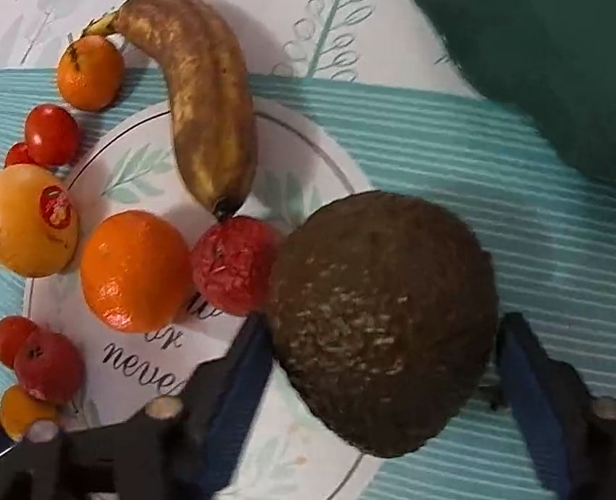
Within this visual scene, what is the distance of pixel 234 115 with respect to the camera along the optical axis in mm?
143

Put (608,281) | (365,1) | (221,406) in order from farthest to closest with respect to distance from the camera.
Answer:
(365,1) → (608,281) → (221,406)

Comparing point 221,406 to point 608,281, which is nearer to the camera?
point 221,406

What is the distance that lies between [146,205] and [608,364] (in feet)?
0.636

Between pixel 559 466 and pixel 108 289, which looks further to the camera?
pixel 108 289

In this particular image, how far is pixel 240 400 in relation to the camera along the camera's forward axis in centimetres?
9.4

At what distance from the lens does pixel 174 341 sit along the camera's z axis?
173mm

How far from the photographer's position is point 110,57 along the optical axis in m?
0.195

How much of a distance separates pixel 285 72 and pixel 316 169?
50 mm

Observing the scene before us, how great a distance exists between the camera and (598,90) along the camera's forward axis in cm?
12.5

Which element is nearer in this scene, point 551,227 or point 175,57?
point 551,227

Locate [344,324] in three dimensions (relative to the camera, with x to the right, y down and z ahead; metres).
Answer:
(0.008, 0.016, 0.097)

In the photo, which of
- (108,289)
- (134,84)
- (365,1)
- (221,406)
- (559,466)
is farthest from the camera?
(134,84)

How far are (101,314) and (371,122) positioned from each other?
0.413 feet

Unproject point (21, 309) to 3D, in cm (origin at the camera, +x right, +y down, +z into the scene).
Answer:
(-16.5, 3.7, 21.3)

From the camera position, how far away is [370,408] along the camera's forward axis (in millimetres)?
99

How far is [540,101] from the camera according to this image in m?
0.119

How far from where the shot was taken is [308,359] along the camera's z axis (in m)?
0.103

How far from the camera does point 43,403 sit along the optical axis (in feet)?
0.573

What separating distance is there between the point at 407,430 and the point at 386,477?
1.87 inches

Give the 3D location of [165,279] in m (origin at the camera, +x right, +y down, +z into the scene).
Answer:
(-0.050, 0.011, 0.151)

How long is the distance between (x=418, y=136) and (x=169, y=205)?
0.355ft

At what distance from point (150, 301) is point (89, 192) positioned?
0.305ft
